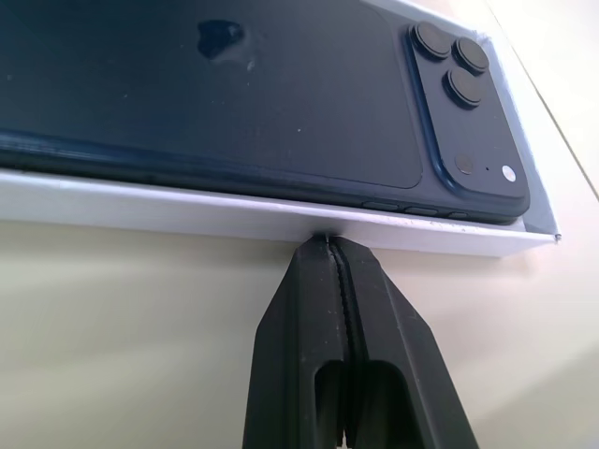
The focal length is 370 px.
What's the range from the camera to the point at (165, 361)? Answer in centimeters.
About 7.9 centimeters
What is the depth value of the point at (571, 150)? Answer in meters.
About 0.201 meters
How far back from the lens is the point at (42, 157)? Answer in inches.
About 2.6 inches
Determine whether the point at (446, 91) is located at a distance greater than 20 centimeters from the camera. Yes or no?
No
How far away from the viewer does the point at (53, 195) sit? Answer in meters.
About 0.071 meters
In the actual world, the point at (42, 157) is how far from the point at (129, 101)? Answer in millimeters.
About 20 millimeters
